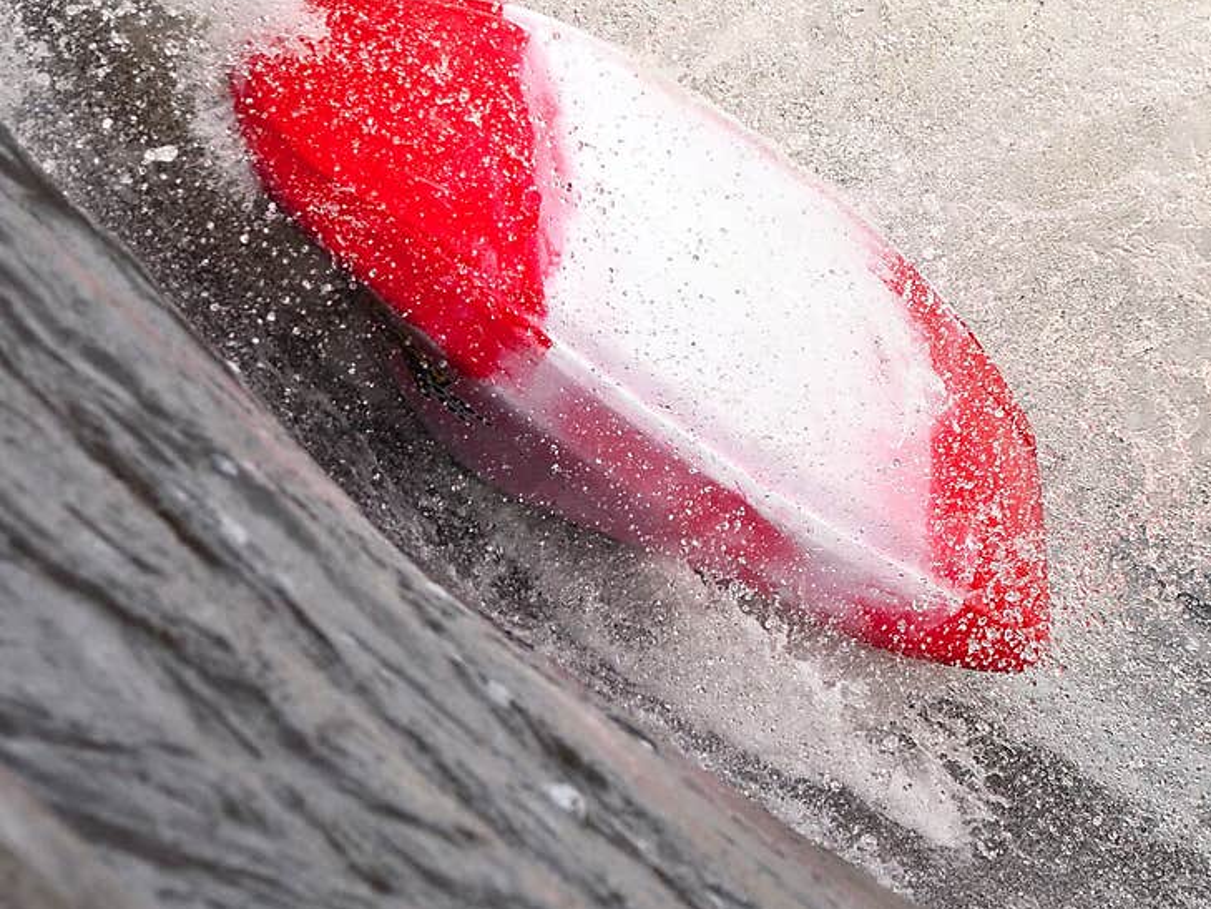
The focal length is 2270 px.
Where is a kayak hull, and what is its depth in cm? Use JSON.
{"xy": [653, 319], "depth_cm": 385.5}
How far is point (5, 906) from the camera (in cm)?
272.7
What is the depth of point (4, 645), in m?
3.000
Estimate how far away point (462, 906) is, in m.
3.105
